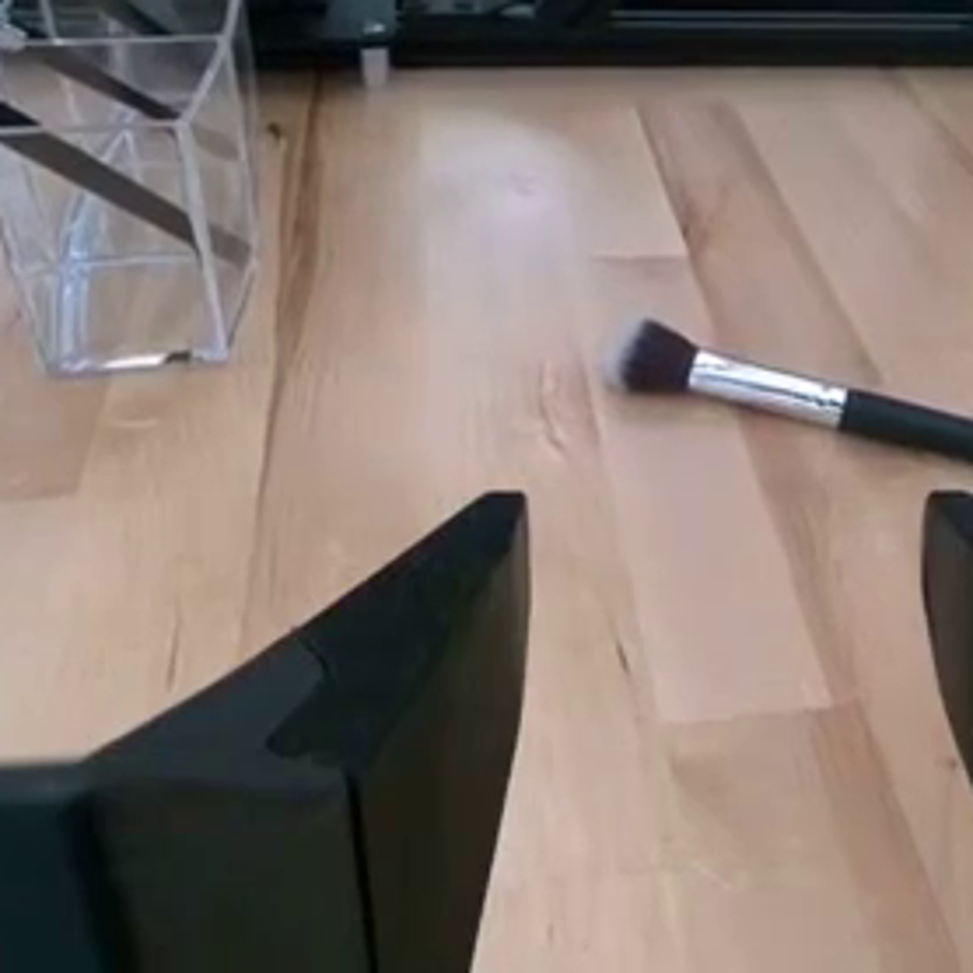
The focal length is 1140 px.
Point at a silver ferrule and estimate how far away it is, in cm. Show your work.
Location: (747, 383)
Edges: (695, 370), (840, 409)
Size in pixels = √((840 − 695)² + (409 − 370)²) = 150 px
True size ≈ 4.4 cm
Distance = focal length × true size / size in pixels = 1140 × 4.4 / 150 = 33.4 cm
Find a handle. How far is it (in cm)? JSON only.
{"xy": [880, 418], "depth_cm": 32.8}
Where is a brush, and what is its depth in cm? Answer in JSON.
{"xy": [663, 365], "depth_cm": 34.0}
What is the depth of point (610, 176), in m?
0.45
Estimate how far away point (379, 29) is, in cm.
49.5
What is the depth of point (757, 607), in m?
0.28
